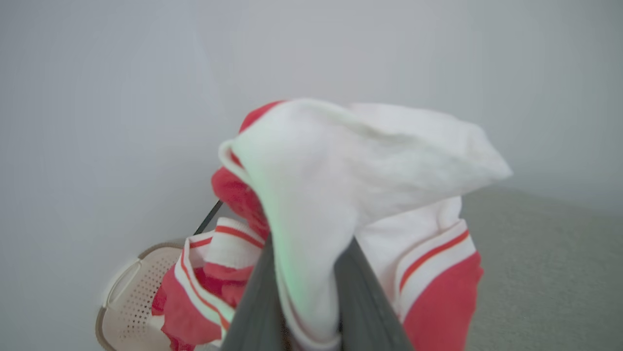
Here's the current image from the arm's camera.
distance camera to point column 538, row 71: 33.0 cm
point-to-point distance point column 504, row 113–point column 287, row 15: 40.6 cm
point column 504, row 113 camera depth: 39.2 cm
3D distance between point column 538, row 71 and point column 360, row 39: 26.6 cm
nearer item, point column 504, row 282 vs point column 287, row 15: point column 504, row 282
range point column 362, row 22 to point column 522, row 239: 39.2 cm
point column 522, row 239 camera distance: 31.5 cm
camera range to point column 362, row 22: 37.0 cm
